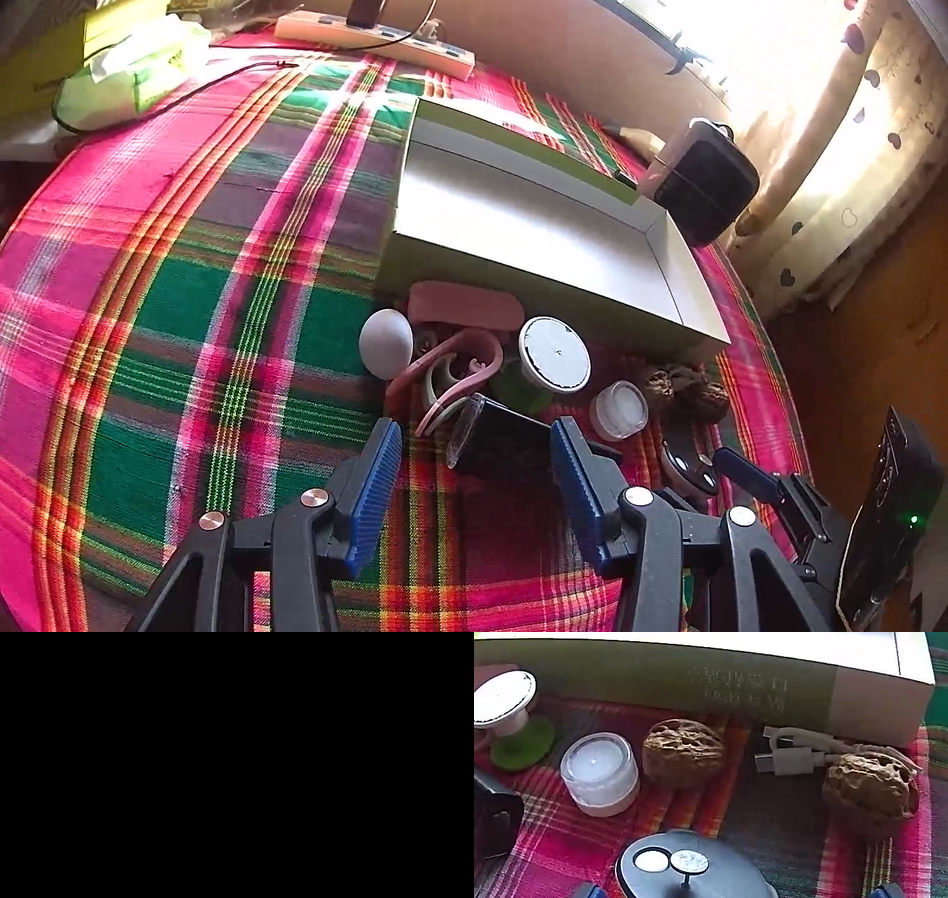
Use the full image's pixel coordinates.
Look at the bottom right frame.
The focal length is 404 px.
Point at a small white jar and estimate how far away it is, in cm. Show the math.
Pixel: (600, 774)
Endpoints: (566, 789), (636, 760)
Size in pixels = sqrt((636 - 566)**2 + (789 - 760)**2) = 76 px
Real size ~ 2.7 cm
Depth = focal length * real size / size in pixels = 404 * 2.7 / 76 = 14.4 cm
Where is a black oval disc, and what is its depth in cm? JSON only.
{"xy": [695, 895], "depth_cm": 10.4}
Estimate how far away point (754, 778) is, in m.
0.15
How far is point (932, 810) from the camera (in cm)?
14.1
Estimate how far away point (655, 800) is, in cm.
14.8
